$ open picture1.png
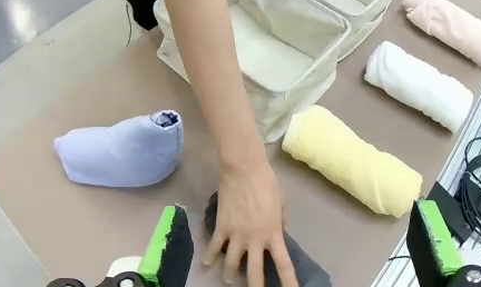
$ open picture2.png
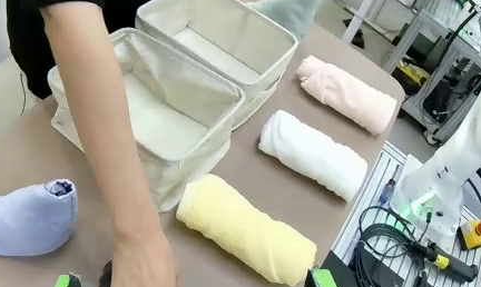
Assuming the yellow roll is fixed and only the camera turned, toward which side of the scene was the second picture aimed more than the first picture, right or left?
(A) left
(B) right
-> B
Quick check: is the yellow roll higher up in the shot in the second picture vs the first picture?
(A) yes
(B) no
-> B
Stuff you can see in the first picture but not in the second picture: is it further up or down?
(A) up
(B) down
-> B
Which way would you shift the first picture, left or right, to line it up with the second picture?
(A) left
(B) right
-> A
